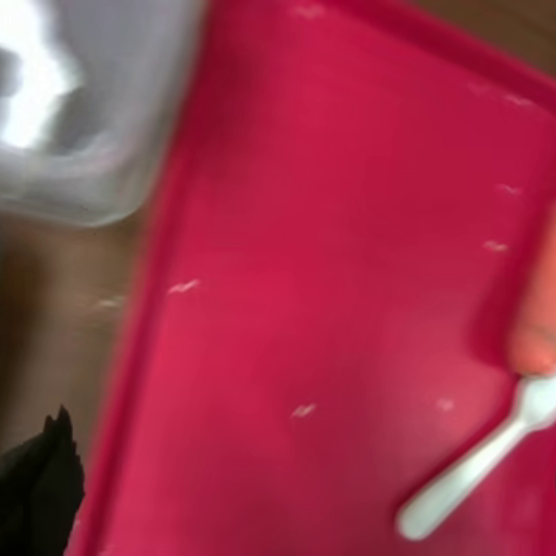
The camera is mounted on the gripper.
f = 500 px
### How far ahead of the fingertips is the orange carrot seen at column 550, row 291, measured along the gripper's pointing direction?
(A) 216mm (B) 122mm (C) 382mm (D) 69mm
(A)

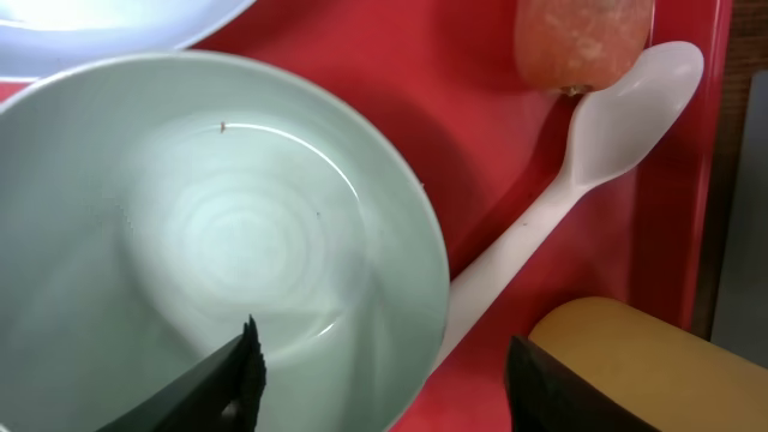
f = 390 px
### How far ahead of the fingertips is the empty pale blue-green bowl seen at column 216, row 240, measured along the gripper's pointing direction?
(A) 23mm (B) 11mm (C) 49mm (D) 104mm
(C)

